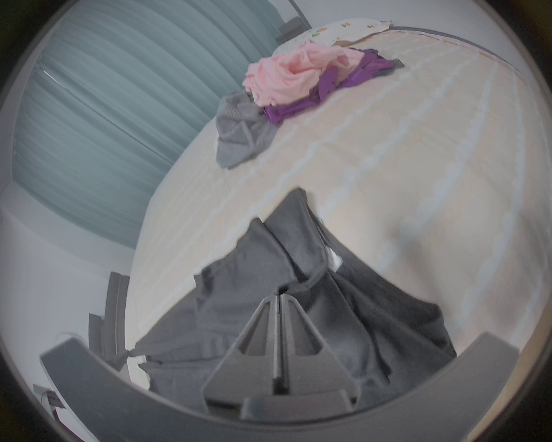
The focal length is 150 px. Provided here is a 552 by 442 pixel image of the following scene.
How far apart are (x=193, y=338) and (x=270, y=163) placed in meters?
0.300

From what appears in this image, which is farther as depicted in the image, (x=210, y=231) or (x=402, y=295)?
(x=210, y=231)

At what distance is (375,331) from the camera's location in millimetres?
82

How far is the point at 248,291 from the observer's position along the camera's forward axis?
14.6 cm

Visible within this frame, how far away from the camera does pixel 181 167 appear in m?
0.738

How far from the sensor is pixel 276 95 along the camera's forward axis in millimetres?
212

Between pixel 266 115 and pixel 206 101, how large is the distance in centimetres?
113.0

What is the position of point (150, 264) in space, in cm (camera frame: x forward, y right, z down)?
(43.6, -45.9, 15.9)

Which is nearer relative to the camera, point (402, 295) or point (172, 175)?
point (402, 295)

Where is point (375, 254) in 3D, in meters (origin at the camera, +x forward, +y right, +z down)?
(0.110, 0.084, 0.028)

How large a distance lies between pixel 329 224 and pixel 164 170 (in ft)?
5.433

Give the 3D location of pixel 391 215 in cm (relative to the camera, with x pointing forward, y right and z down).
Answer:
(11.2, 10.3, -0.5)

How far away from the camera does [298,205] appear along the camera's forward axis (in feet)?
0.511

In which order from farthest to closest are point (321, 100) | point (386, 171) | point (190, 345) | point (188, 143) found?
point (188, 143)
point (321, 100)
point (190, 345)
point (386, 171)

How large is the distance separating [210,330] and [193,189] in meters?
0.389

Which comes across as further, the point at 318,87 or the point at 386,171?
the point at 318,87

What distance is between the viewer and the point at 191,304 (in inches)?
8.12

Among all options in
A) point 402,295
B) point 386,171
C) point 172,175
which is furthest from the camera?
point 172,175

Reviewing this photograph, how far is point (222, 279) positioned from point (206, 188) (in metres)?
0.256

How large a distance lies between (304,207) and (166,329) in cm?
35.6

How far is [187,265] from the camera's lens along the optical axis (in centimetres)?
27.0

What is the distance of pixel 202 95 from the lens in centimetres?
88.3

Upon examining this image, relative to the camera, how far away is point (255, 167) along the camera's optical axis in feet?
0.854
